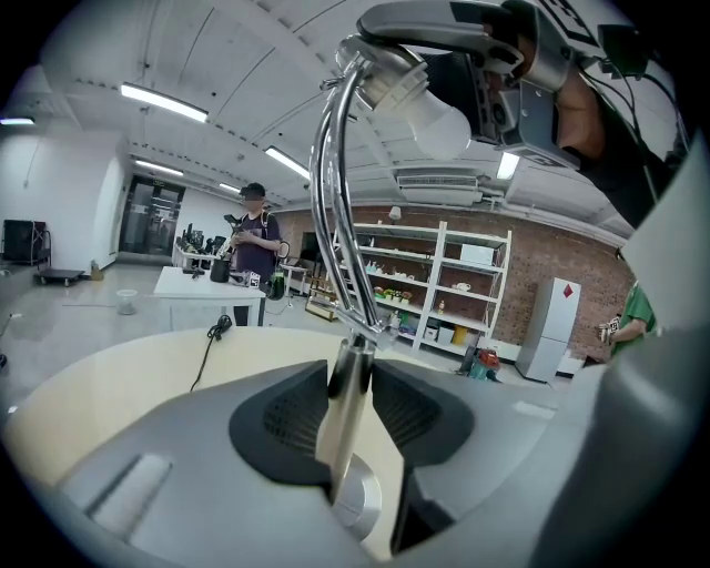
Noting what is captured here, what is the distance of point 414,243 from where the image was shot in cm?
314.0

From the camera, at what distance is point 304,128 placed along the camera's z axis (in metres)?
1.941

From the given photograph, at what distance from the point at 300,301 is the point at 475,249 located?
3.690 m

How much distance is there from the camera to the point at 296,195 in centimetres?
487.3

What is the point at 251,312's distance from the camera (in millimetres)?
905

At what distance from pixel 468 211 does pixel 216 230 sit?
692.6 centimetres

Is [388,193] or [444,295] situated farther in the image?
[388,193]

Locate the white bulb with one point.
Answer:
(438, 124)

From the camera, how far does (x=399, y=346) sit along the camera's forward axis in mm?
2434

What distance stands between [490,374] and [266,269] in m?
2.491

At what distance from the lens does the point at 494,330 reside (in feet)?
7.698

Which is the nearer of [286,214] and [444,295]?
[444,295]

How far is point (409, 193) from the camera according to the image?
280.1 centimetres

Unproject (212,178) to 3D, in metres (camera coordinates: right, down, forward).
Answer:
(-3.660, -2.704, 3.319)

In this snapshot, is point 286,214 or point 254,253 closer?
point 254,253

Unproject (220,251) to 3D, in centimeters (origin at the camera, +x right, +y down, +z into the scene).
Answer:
(-292.2, -62.6, 322.0)

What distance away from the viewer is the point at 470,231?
2638mm

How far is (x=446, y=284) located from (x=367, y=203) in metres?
2.519
